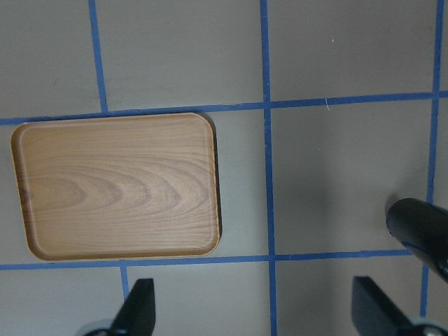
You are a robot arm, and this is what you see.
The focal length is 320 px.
What's the along-axis gap between the gripper tips and the tray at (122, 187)?
1. 345 mm
2. 532 mm
1
What lateral offset separates the tray from the gripper's fingertips?
1. 174 mm left
2. 174 mm right
1
